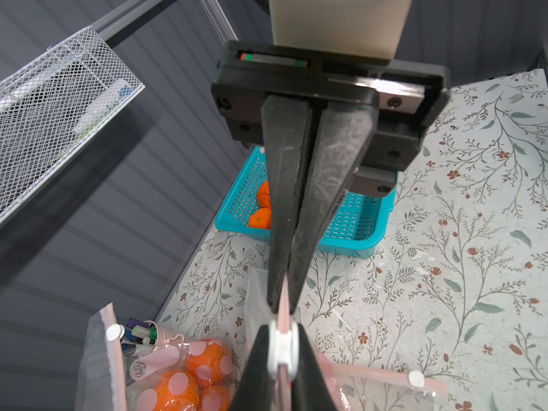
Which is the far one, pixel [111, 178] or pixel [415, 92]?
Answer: pixel [111, 178]
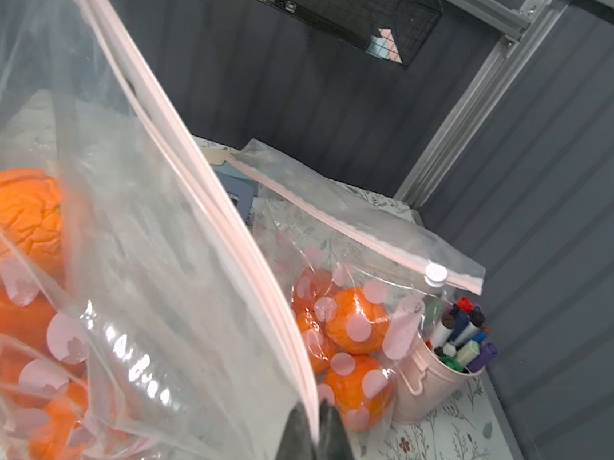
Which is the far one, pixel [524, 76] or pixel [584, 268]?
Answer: pixel [524, 76]
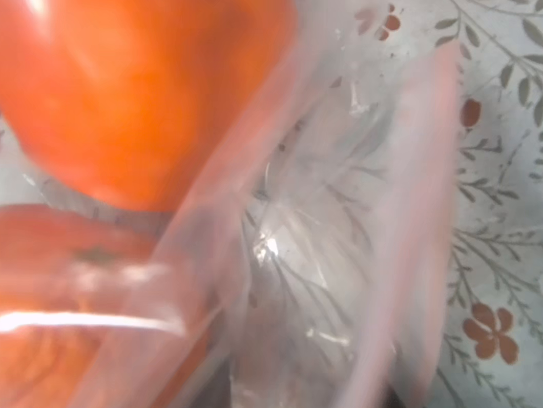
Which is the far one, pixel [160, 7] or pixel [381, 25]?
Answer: pixel [381, 25]
